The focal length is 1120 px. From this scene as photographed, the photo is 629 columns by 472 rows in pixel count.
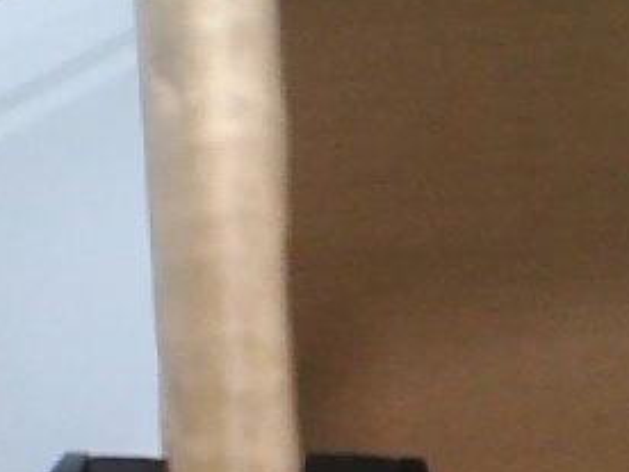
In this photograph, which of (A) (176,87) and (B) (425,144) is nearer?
(A) (176,87)

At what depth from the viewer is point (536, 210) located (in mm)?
331

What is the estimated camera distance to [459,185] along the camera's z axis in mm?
324

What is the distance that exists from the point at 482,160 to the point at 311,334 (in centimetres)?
6.9

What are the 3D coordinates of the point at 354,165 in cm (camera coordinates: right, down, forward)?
(1.1, -2.0, 32.5)

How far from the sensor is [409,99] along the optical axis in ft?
1.067

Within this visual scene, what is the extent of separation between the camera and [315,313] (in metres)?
0.326

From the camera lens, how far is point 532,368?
32.3 centimetres

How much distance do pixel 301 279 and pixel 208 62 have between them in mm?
238

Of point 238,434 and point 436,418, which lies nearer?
point 238,434

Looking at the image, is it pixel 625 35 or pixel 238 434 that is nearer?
pixel 238 434

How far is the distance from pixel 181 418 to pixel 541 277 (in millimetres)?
248

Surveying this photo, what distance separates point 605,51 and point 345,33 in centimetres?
7.7

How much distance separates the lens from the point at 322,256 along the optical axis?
324mm

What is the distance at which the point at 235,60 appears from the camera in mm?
90

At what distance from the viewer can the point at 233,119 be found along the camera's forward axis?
9.0 centimetres

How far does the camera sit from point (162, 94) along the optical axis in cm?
9.1

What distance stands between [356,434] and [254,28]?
239 mm

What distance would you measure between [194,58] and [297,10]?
0.795 ft

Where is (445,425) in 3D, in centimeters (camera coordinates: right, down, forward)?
(3.6, 5.3, 31.6)

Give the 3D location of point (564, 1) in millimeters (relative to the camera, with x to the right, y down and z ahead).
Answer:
(72, -68, 340)
